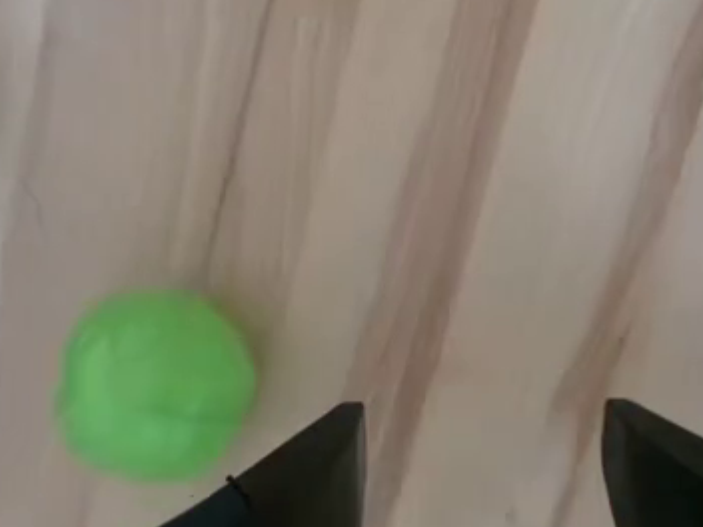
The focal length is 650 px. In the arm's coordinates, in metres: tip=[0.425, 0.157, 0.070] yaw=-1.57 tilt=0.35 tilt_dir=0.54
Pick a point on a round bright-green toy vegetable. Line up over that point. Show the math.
Round bright-green toy vegetable: at (158, 384)
Where the gripper would land: (505, 369)
Offset right in the picture: about -0.080 m
Offset up in the picture: about -0.001 m
Picture right, in the arm's axes = (cos(yaw), sin(yaw)) = (cos(-1.57), sin(-1.57)) = (0.001, -1.000)
Picture up, in the arm's axes = (-sin(yaw), cos(yaw)) = (1.000, 0.001)
Move = offset right * picture right + offset up * picture up = -0.080 * (0.001, -1.000) + (-0.001) * (1.000, 0.001) = (-0.001, 0.080) m
Target = tip + move = (0.425, 0.157) + (-0.001, 0.080) = (0.424, 0.237) m
Length of the move = sqrt((-0.001)^2 + 0.080^2) = 0.080 m
Lined up to begin with (within 0.02 m)? 0.080 >= 0.02, so no
